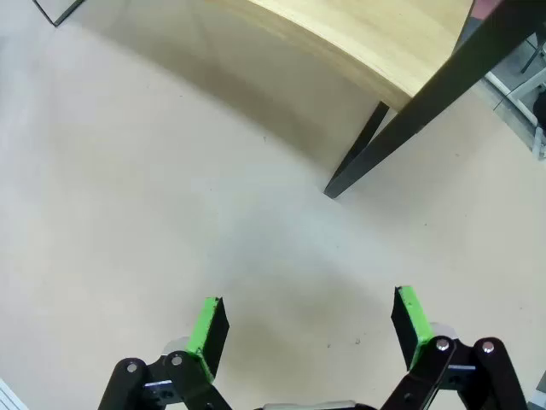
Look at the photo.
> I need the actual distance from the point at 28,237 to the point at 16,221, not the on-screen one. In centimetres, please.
Roughly 2.5 cm.
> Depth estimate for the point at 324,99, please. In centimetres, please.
24.9 cm.
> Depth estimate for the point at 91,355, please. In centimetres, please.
Approximately 22.1 cm.
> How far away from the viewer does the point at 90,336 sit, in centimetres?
Roughly 22.3 cm from the viewpoint.
